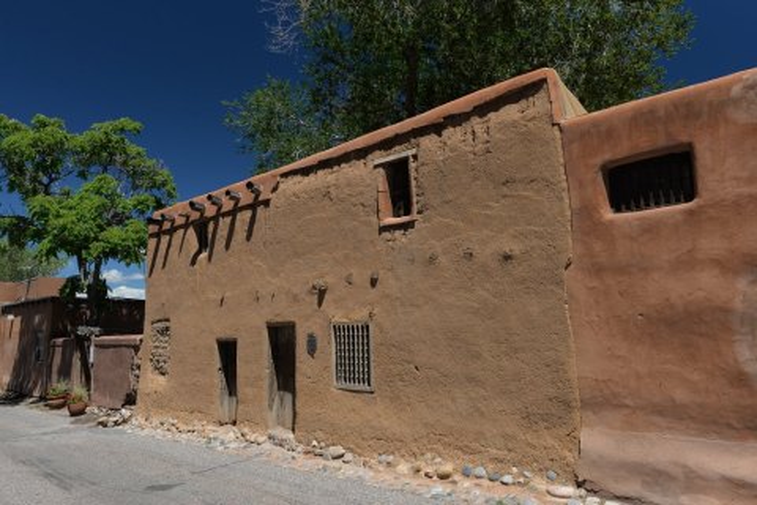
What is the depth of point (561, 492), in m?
6.12
